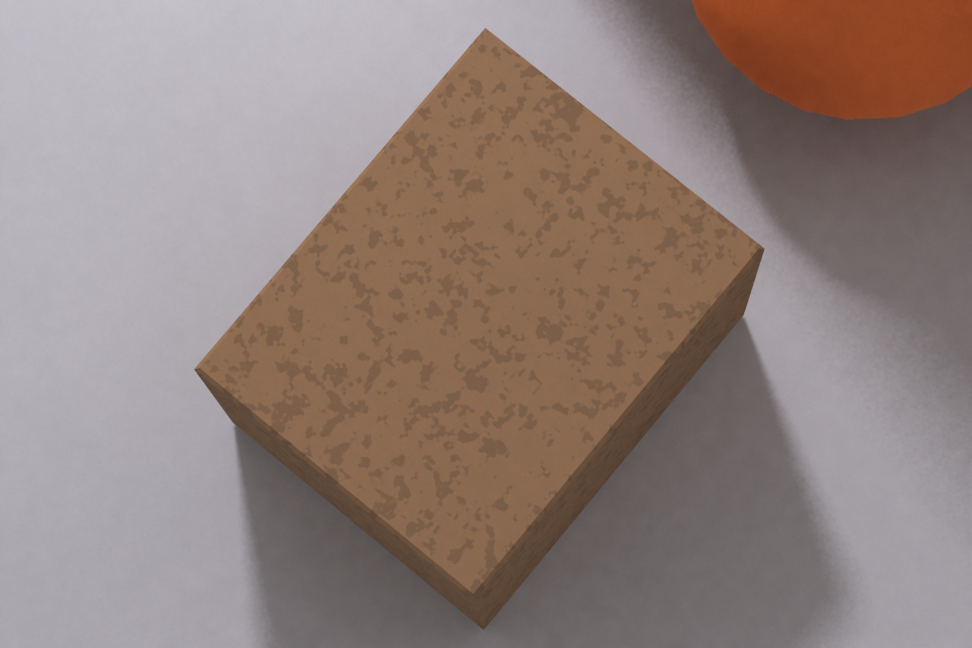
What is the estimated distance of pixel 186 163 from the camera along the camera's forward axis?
63.0 cm

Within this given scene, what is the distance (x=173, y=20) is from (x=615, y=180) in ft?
0.416

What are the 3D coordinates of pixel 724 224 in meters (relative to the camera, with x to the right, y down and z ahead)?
(0.045, -0.019, 0.555)

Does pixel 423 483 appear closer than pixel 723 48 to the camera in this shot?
Yes

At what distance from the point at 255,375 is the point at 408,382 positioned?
0.029 meters

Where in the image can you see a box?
(484, 327)

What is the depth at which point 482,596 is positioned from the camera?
21.78 inches

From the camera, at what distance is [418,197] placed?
0.558 meters

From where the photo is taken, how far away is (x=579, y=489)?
57.3cm

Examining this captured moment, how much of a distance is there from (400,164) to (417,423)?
50 millimetres

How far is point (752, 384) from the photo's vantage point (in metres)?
0.618

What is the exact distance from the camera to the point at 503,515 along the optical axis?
0.546m

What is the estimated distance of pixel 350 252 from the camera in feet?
1.825

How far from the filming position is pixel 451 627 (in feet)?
2.003

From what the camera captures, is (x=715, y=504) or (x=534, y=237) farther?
(x=715, y=504)

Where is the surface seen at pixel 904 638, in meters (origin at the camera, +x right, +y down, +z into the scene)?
(0.086, 0.065, 0.608)

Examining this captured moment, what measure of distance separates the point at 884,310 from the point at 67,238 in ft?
0.569
